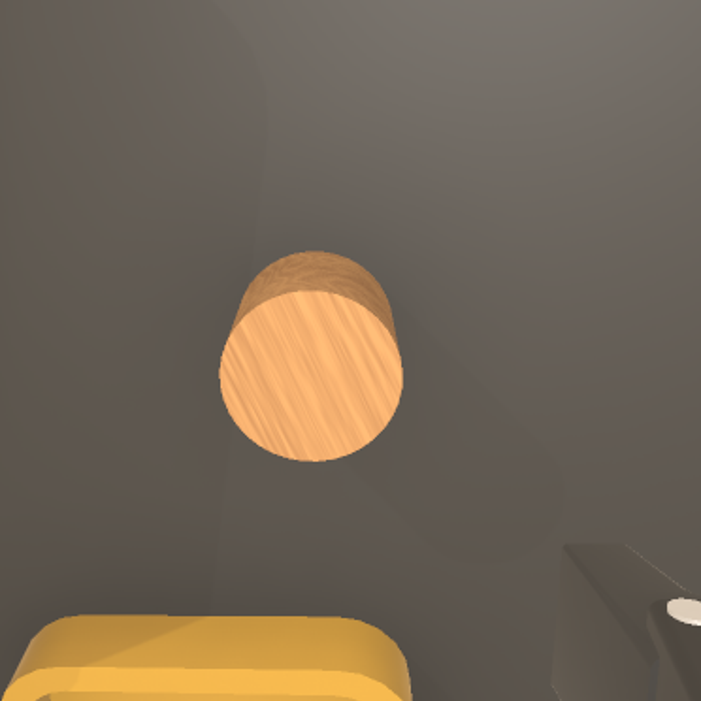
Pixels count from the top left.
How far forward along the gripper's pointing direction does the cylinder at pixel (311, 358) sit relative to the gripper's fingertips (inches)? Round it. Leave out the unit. 3
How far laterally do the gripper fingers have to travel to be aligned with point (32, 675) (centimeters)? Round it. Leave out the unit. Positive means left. +6
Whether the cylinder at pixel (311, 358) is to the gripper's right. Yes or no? Yes
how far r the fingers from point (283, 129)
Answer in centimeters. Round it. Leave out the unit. 13
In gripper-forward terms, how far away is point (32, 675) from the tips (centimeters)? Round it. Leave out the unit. 11
